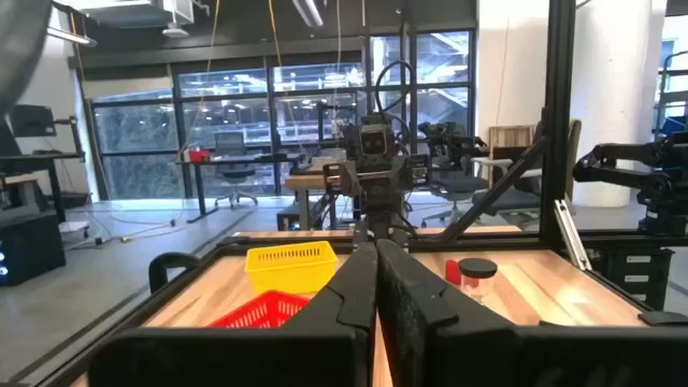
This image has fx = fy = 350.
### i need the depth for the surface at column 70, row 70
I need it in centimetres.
449.6

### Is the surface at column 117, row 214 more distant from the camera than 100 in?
Yep

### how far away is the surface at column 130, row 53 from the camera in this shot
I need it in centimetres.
459.7

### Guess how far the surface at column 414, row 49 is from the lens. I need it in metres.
4.167

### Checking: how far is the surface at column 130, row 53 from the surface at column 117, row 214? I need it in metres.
2.187

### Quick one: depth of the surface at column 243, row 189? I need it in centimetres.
496.4

